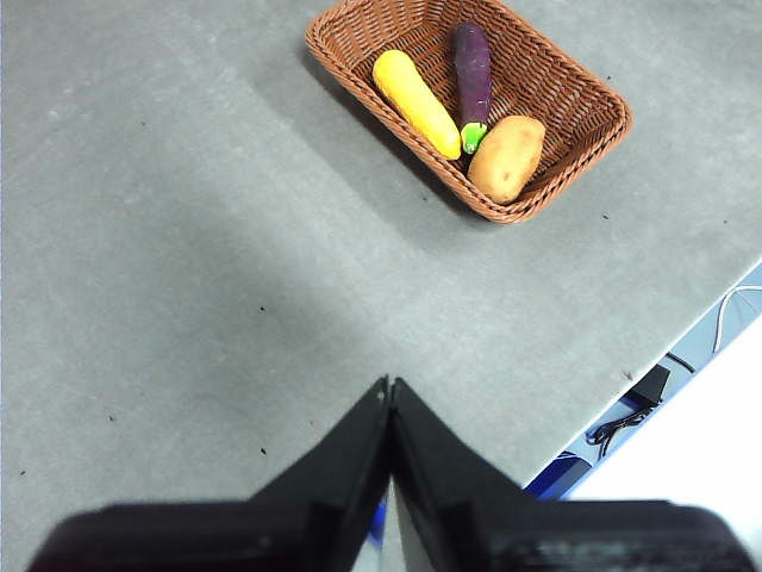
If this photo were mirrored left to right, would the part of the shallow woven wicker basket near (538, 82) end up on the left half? yes
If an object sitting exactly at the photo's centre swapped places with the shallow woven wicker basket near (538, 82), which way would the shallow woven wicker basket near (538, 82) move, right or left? left
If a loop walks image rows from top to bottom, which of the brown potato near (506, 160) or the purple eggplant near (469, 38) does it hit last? the brown potato
